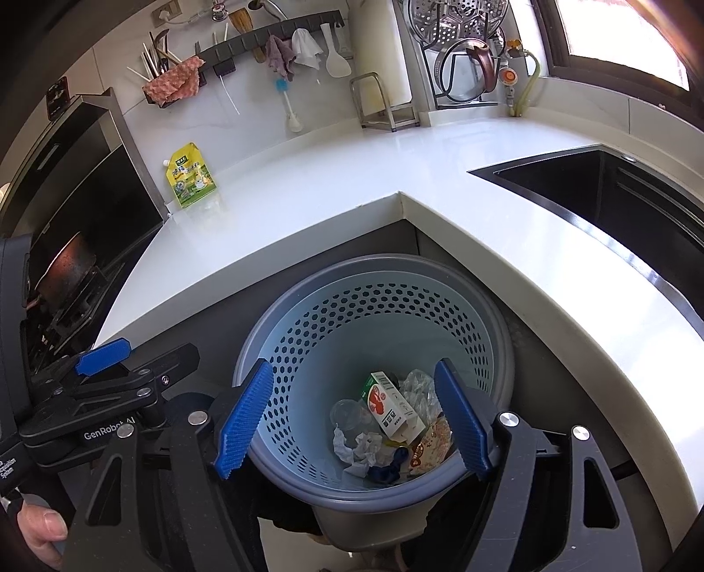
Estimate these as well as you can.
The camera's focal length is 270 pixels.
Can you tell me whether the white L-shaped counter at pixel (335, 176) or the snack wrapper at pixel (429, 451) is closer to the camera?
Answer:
The snack wrapper.
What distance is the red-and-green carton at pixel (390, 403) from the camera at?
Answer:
0.380 m.
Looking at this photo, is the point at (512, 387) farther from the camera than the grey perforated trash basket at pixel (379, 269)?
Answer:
Nope.
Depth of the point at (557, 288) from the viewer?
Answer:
0.136 m.
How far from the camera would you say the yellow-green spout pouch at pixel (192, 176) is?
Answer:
0.638 m.
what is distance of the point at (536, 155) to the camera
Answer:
0.298 m.
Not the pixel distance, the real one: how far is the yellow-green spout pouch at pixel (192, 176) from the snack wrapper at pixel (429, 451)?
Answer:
0.881 m.
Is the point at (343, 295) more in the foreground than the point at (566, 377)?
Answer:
Nope.
